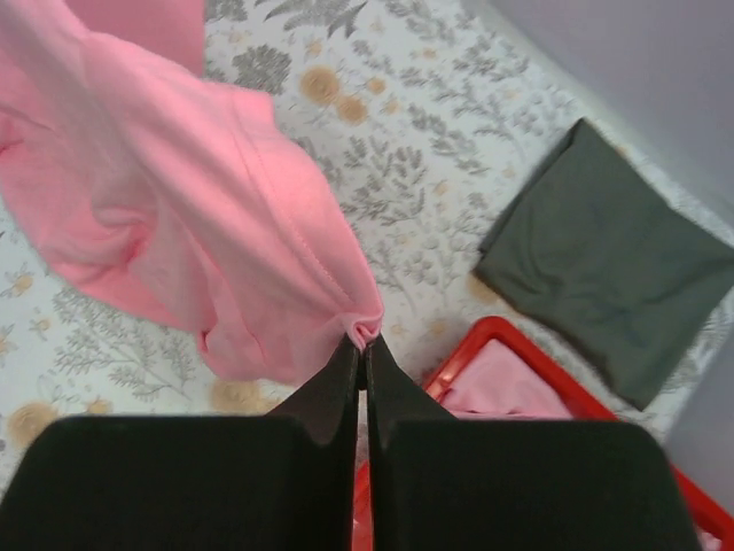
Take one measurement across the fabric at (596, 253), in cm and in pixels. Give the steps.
Actual size ≈ 23.0 cm
Edges: (522, 191), (694, 335)
Size in the image = √((694 - 522)² + (335 - 191)²) = 224 px
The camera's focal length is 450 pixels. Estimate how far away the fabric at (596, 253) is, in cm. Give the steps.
Distance = focal length · actual size / size in the image = 450 · 23.0 / 224 = 46.2 cm
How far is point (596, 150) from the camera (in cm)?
45.6
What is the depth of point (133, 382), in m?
0.403
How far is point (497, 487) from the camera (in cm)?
3.1
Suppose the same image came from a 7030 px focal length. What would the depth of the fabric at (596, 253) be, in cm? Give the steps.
Distance = focal length · actual size / size in the image = 7030 · 23.0 / 224 = 721.8 cm
